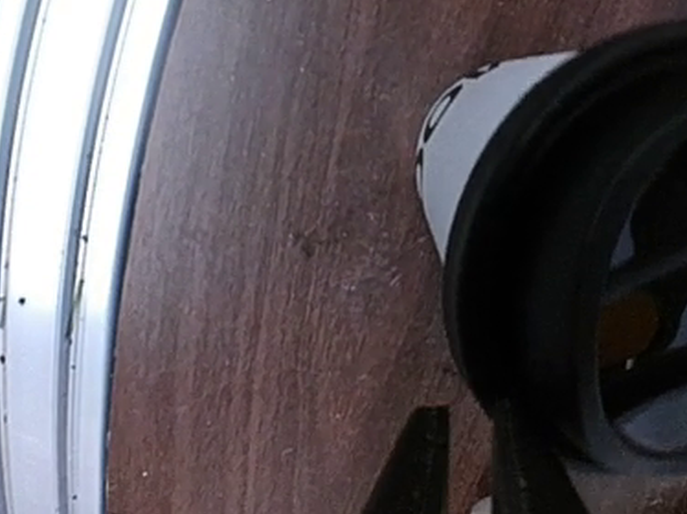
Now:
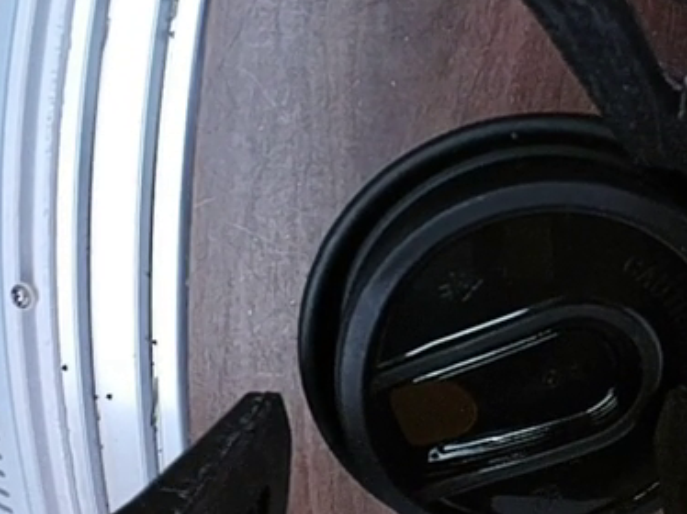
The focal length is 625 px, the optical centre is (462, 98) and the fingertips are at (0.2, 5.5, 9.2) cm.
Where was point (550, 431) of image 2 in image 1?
out of view
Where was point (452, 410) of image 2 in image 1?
[640, 323]
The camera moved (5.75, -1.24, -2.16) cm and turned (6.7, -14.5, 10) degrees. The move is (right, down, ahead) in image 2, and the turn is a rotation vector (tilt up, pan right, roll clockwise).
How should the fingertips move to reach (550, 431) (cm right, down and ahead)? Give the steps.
In image 1: out of view, so can't triangulate
Estimated depth ~ 9.4 cm
Right of the camera ~ 1.5 cm
Down from the camera ~ 5.6 cm
Offset = (right, down, depth) - fingertips = (1.5, 5.6, 9.4) - (0.2, 5.5, 9.2) = (1.3, 0.1, 0.2) cm
Between the fingers? yes
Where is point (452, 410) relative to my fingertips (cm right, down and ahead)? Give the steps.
In image 1: (640, 323)
Lens distortion: significant, but it mostly cancels in the depth
With the camera's turn undone = (640, 323) rotated by (-6.7, 14.5, -10) degrees = (896, 388)
Disparity in x = 896 - 452 = 444 px
Pixels from centre = 896 - 462 = 434 px
Depth = (focal length * move right - pixels from centre * move ahead) / disparity = (625 * 5.75 - 434 * (-2.16)) / 444 = (3593.75 - (-937.44)) / 444 = 4531.19 / 444 = 10.2 cm
Right of the camera ~ -0.2 cm
Down from the camera ~ 5.6 cm
Offset = (right, down, depth) - fingertips = (-0.2, 5.6, 10.2) - (0.2, 5.5, 9.2) = (-0.4, 0.1, 1.0) cm
Between the fingers? maybe
